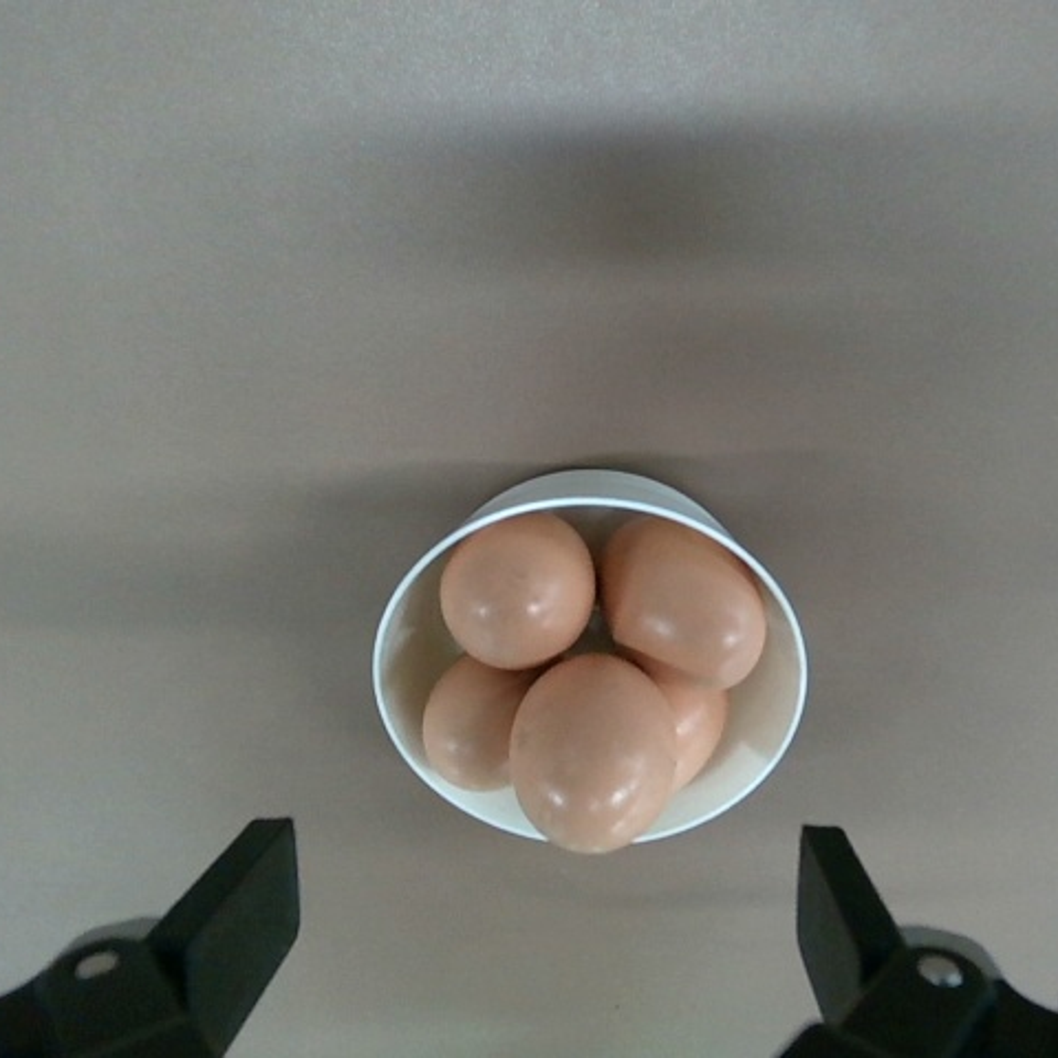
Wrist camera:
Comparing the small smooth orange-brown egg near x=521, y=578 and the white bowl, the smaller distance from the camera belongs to the small smooth orange-brown egg.
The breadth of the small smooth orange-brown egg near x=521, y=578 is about 4.1 cm.
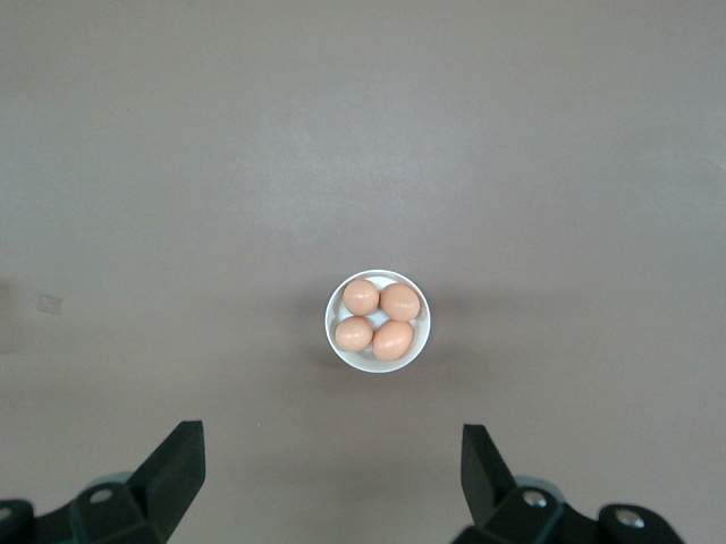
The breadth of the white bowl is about 12.0 cm.
